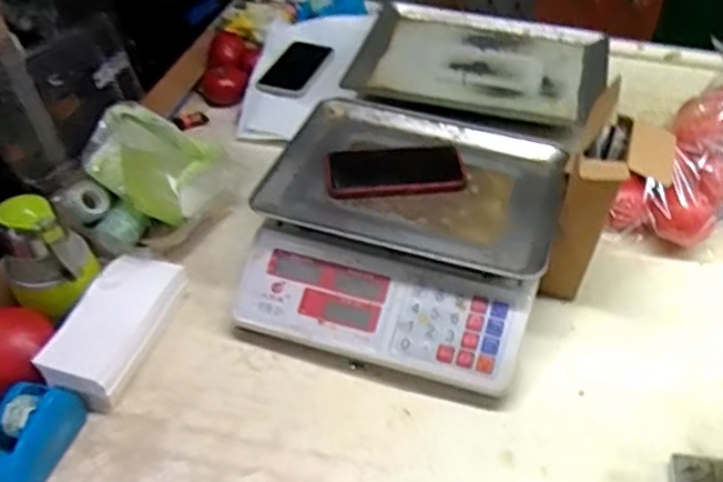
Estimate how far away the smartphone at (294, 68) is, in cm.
103.7
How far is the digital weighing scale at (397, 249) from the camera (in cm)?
78.6
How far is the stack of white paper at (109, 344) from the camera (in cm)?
69.6
